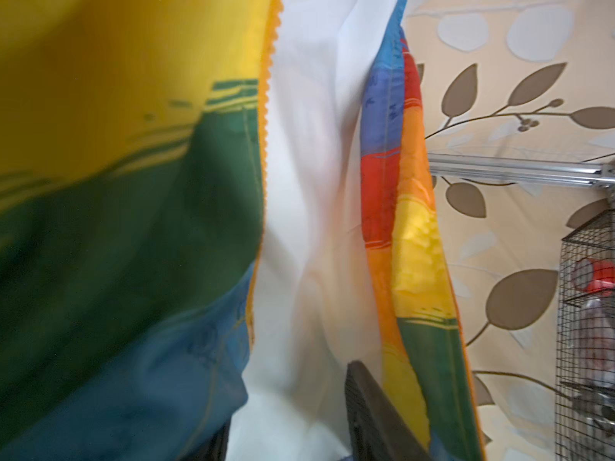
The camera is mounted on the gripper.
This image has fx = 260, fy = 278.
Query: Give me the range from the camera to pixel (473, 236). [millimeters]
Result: 592 millimeters
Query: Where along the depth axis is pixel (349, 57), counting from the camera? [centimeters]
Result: 13.0 centimeters
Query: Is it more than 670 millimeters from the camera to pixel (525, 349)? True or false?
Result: false
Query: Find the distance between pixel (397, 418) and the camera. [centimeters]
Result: 6.9 centimeters
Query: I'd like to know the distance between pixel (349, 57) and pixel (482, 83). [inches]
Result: 18.2 inches
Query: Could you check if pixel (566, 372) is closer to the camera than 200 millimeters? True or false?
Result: false
